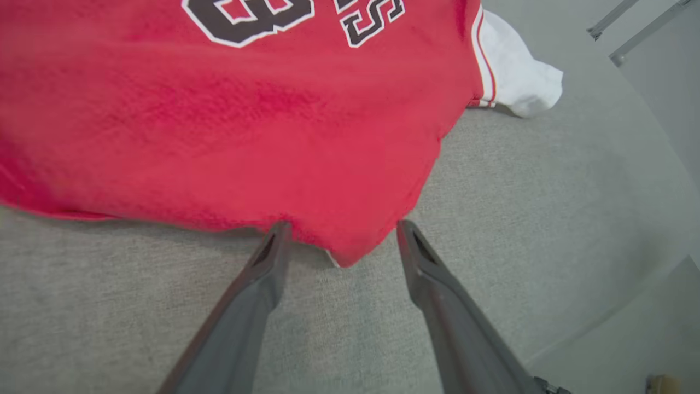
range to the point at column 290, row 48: 6.3 inches
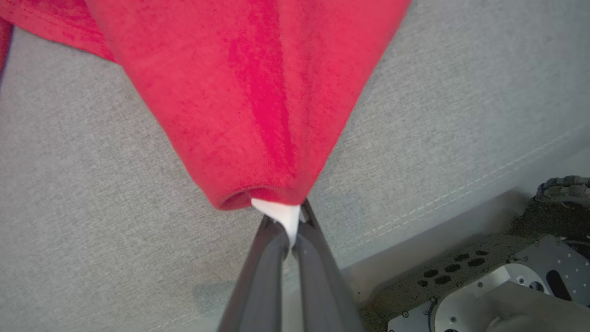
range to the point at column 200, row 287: 5.5 inches
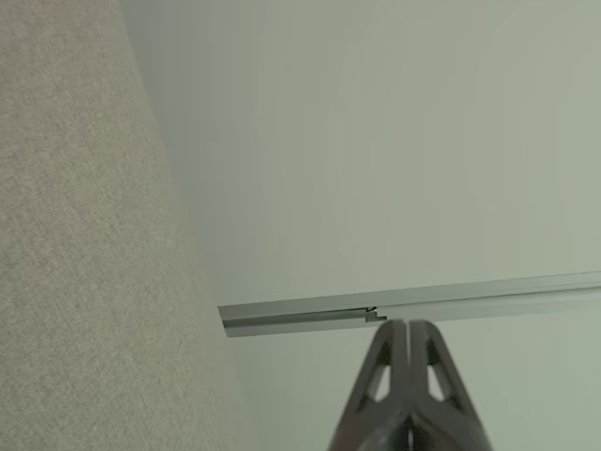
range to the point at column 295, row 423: 35.1 inches
